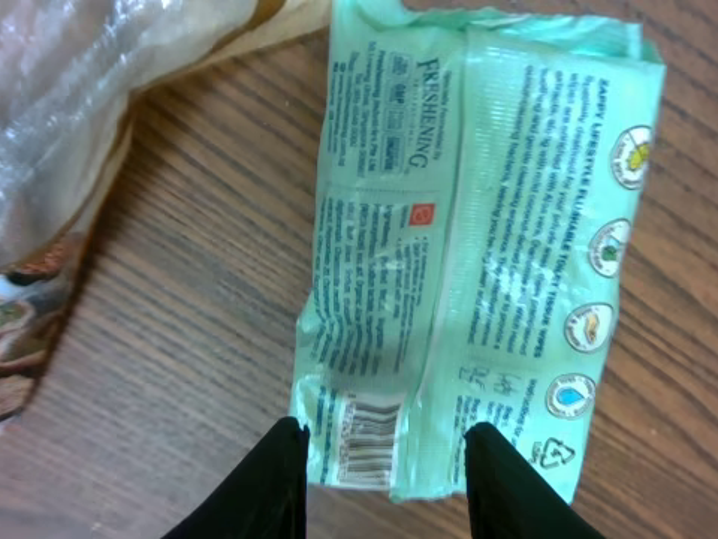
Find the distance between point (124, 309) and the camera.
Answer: roughly 13.2 centimetres
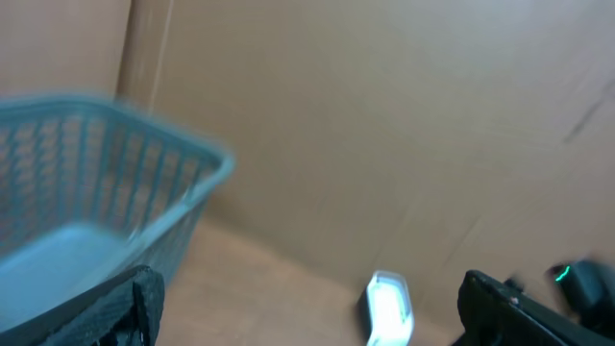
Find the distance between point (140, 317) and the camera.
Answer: roughly 8.7 centimetres
